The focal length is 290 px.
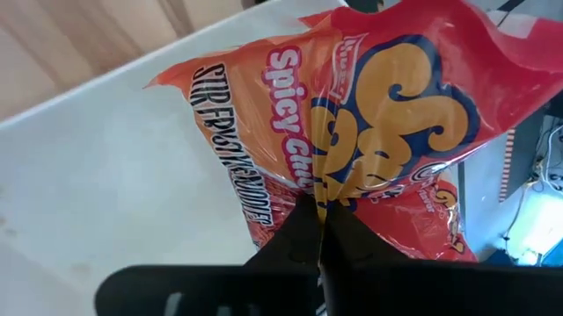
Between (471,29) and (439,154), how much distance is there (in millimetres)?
35

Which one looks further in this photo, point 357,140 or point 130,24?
point 130,24

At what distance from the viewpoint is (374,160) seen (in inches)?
3.47

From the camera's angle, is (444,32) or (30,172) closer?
(444,32)

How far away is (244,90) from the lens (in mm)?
88

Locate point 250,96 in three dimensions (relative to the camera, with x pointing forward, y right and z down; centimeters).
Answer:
(8.8, -1.1, -1.9)

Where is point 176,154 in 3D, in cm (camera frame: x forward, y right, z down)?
(18.0, -6.9, -0.3)

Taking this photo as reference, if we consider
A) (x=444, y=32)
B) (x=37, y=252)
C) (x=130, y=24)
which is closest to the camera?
(x=444, y=32)

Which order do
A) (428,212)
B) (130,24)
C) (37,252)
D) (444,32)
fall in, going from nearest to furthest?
1. (444,32)
2. (428,212)
3. (130,24)
4. (37,252)

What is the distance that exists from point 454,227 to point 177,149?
154mm

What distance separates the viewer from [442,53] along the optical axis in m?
0.075

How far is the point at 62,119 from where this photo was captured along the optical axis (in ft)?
0.472

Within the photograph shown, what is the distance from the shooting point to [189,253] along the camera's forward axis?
210 millimetres

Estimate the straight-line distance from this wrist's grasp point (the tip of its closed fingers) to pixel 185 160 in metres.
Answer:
0.107

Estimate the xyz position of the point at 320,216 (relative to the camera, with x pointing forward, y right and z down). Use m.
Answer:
(0.088, 0.011, 0.018)

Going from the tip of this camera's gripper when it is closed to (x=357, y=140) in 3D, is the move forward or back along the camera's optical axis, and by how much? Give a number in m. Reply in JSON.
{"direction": "back", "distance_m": 0.023}

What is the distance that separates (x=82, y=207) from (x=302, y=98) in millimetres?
156

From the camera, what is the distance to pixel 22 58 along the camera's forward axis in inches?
5.06

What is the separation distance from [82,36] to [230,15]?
0.252 ft

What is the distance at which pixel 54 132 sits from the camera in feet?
0.474

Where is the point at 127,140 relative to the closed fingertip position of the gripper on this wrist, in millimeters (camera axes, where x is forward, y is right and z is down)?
(54, -101, -29)

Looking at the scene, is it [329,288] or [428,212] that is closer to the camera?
[329,288]

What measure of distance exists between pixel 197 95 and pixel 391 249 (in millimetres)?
73

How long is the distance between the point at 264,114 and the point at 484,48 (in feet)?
0.207

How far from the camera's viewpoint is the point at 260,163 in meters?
0.097

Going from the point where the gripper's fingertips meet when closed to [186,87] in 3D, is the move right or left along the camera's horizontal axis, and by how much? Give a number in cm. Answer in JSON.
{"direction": "left", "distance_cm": 4.3}

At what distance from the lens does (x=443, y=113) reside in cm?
8.0
